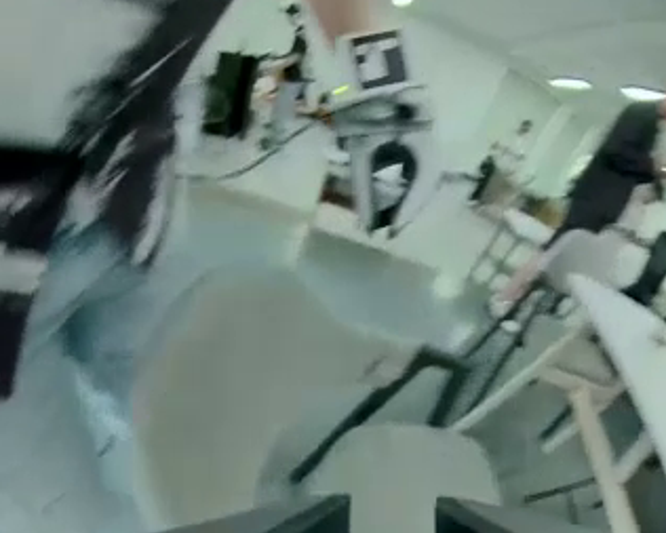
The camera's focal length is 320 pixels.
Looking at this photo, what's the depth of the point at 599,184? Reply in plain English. Roughly 1.36 meters.
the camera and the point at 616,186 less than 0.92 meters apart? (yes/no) no
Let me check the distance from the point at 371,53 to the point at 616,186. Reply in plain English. They're about 1.76 meters apart.
